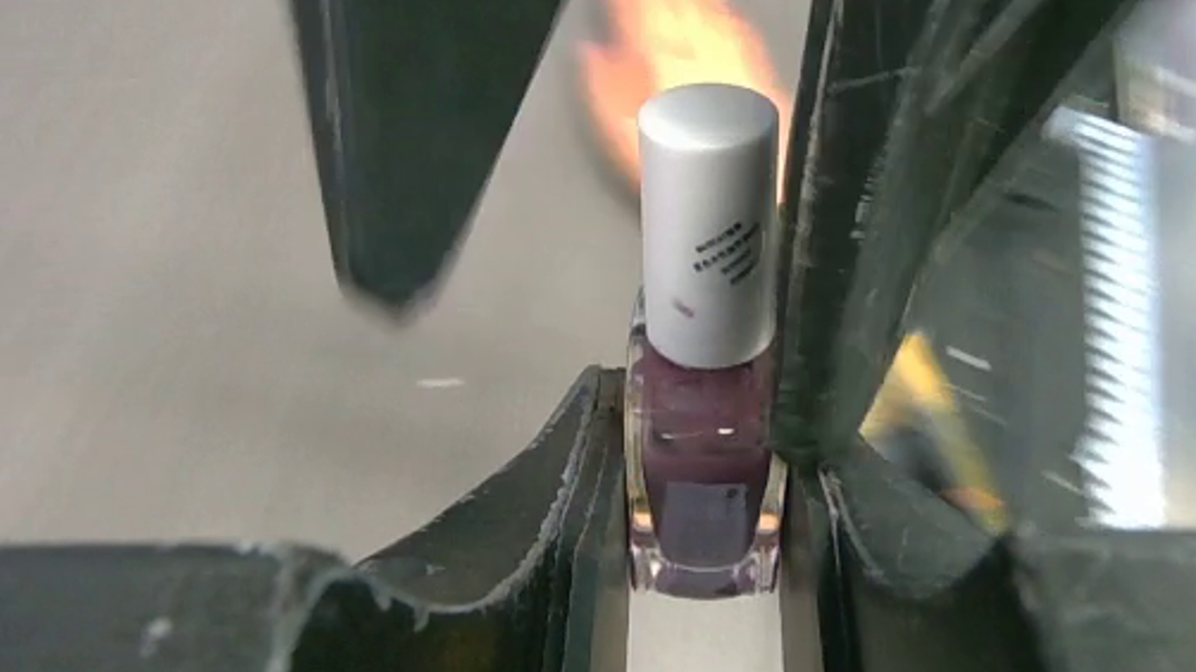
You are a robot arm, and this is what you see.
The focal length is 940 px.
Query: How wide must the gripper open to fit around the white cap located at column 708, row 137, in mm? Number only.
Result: 15
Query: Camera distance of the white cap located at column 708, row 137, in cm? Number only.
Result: 9.4
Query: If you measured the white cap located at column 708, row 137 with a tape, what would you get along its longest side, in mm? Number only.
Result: 33
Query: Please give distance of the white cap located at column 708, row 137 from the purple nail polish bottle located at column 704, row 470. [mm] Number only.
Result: 40
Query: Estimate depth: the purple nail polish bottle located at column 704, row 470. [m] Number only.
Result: 0.109
